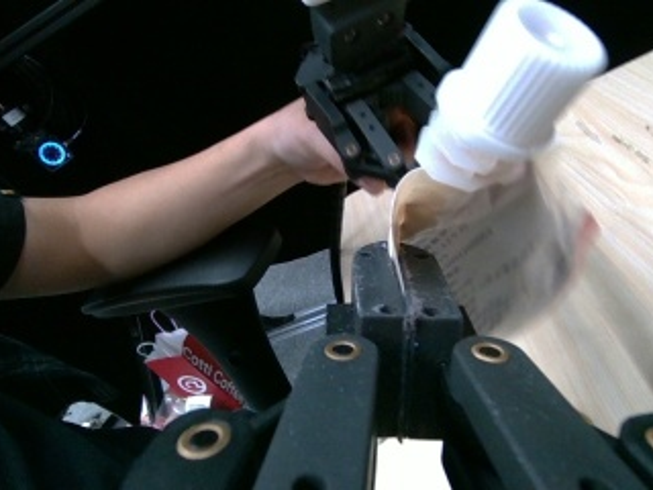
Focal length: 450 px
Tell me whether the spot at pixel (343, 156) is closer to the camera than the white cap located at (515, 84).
No
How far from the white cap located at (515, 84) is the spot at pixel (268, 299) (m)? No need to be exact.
Just about 1.51 m.
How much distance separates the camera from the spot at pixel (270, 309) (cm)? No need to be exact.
Depth: 150 cm.
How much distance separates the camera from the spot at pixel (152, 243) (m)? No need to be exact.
Maybe 0.40 m.
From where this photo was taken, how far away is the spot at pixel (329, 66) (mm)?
Around 242 mm.
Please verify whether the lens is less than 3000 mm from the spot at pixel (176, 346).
Yes
